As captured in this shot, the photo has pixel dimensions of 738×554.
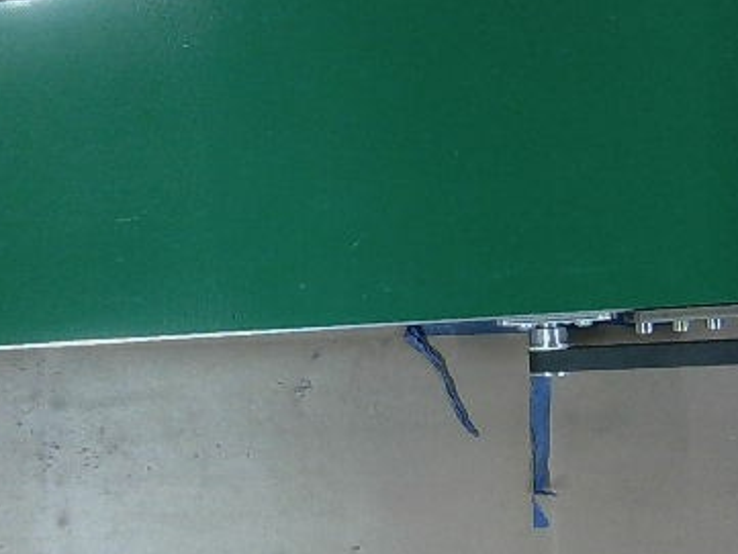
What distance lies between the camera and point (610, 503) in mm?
455

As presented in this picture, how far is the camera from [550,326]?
0.41 meters

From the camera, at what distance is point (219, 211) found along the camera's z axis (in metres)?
0.41

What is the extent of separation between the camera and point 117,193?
0.41m

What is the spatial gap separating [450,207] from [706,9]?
13.0cm

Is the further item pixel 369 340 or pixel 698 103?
pixel 369 340

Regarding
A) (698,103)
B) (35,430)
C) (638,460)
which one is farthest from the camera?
(35,430)

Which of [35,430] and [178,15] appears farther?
[35,430]

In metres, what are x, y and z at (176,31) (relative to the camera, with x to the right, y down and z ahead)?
(-0.081, -0.103, 0.412)

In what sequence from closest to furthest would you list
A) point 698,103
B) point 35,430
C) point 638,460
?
point 698,103 < point 638,460 < point 35,430

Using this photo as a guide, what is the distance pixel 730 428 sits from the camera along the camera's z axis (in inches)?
17.73

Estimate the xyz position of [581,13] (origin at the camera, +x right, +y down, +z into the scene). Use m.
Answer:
(0.087, -0.107, 0.395)

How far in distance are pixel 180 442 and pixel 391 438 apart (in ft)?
0.35

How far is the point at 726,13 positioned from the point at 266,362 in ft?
0.86

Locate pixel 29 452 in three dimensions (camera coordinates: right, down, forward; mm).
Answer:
(-173, 90, 486)

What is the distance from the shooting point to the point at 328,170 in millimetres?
402

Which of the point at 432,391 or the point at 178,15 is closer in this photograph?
the point at 178,15

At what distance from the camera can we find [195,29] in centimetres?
41.1

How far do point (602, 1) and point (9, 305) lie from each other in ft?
0.92

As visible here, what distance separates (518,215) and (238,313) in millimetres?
124

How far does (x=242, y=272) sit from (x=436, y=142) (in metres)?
0.10

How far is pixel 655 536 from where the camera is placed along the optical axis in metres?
0.45

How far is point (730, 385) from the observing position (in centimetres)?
45.1
